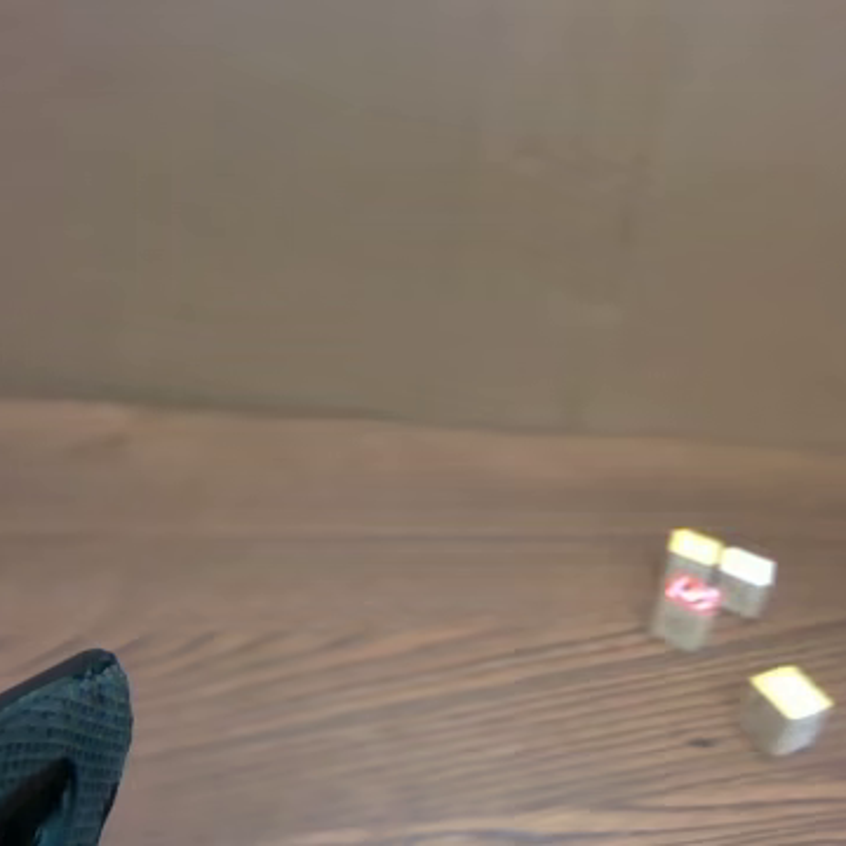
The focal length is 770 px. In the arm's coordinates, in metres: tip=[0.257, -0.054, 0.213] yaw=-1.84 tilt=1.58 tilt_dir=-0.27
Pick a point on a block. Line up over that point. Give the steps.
Block: pixel (788, 706)
Going straight down, the gripper lands: below the image
Gap right in the image ≈ 0.186 m
Gap up in the image ≈ 0.220 m
Image right, in the arm's axes = (cos(yaw), sin(yaw)) = (cos(-1.84), sin(-1.84)) = (-0.266, -0.964)
Image up, in the arm's axes = (-sin(yaw), cos(yaw)) = (0.964, -0.266)
Move = gap right × image right + gap up × image up = 0.186 × (-0.266, -0.964) + 0.220 × (0.964, -0.266) = (0.163, -0.238) m
Target = tip + move = (0.257, -0.054) + (0.163, -0.238) = (0.420, -0.292) m
Length of the move = √(0.163² + (-0.238)²) = 0.288 m
Already lined up (within 0.02 m)? 0.288 ≥ 0.02, so no
